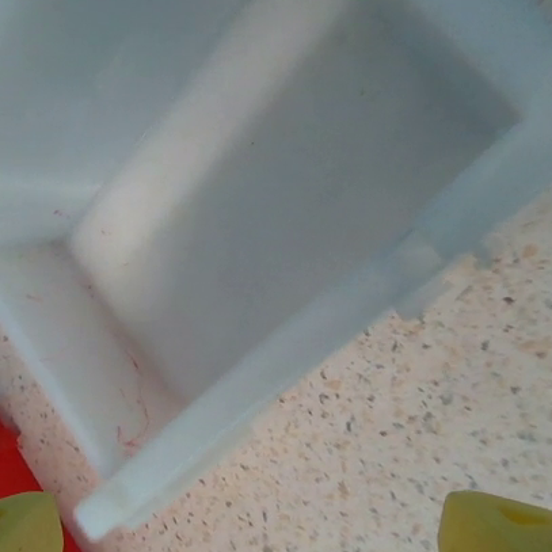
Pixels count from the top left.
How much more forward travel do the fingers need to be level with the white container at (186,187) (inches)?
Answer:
5.1
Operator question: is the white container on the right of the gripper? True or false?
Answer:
False
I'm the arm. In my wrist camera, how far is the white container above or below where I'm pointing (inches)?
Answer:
up 1.2
